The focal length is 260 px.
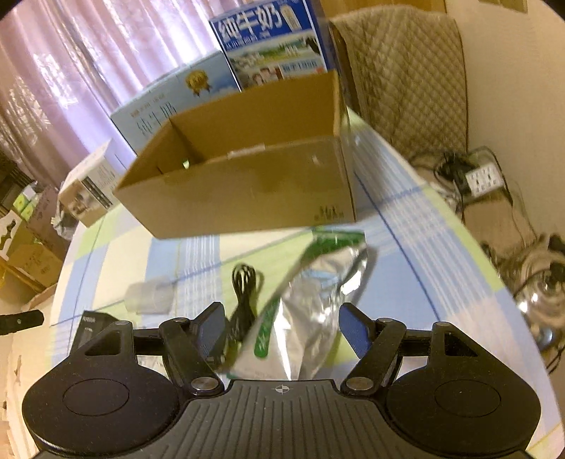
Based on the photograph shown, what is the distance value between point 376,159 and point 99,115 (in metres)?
1.586

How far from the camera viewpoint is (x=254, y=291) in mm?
316

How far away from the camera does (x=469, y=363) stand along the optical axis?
0.056 m

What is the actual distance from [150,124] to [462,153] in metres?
0.944

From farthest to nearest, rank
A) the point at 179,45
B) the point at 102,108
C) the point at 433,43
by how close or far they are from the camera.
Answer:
the point at 102,108
the point at 179,45
the point at 433,43

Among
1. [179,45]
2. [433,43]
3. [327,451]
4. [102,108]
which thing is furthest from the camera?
[102,108]

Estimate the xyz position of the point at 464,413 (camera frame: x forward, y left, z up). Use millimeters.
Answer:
(39, -41, -38)

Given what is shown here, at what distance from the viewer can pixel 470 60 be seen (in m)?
0.493

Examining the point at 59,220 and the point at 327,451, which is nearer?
the point at 327,451

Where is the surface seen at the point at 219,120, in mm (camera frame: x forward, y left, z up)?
(452, 120, 234)

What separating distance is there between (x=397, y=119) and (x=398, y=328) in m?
0.738

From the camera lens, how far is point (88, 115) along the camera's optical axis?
111.9cm

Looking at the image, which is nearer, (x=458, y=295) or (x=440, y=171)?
(x=458, y=295)

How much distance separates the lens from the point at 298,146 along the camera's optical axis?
240 mm

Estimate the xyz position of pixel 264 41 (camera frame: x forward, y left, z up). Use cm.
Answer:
(42.9, 3.8, 42.1)

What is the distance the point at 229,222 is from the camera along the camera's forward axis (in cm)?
36.1

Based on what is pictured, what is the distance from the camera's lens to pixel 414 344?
0.268 ft

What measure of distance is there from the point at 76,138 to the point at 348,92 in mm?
1598

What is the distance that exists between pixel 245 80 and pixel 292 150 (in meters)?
0.414

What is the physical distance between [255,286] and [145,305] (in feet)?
0.552

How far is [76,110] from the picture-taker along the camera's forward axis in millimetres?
1059

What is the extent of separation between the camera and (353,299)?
269mm

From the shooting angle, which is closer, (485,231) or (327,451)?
(327,451)
